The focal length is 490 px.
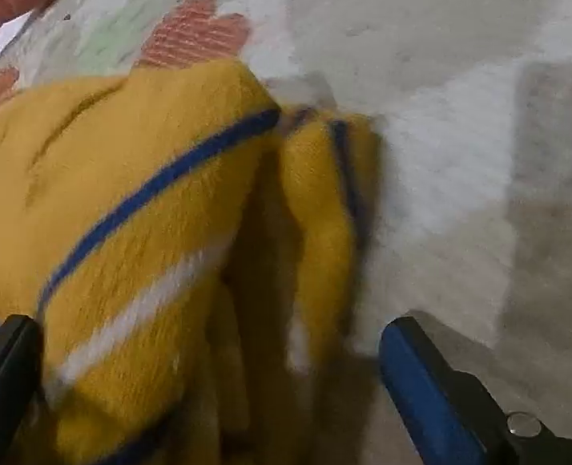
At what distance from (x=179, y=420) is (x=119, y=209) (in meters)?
0.05

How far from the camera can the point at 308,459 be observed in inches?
4.54

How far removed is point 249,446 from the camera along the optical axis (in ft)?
0.36

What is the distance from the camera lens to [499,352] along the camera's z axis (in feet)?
0.34

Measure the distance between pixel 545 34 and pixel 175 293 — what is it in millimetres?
125

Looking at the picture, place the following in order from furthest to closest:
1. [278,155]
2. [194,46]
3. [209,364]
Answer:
[194,46]
[278,155]
[209,364]

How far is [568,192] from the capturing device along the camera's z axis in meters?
0.11

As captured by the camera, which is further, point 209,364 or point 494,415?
point 209,364

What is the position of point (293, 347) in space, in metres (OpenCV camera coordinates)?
(0.002, 0.028, 0.118)

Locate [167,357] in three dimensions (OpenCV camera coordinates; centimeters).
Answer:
(-2.4, 2.6, 9.8)

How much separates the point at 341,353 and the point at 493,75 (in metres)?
0.09

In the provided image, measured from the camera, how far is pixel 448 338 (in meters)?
0.11

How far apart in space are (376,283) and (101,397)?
7.3 cm

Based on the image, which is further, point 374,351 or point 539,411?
point 374,351

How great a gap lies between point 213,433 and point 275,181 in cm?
6.4

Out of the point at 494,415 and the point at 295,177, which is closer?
the point at 494,415

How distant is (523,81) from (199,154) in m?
0.09

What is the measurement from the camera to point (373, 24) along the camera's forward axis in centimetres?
16.9

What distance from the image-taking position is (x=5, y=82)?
1.413 feet

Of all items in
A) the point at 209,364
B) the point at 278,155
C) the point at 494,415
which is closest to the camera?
the point at 494,415

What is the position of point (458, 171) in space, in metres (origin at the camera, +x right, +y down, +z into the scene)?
(0.047, -0.016, 0.127)

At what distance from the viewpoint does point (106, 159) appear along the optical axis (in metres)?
0.12

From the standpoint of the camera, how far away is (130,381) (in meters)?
0.09
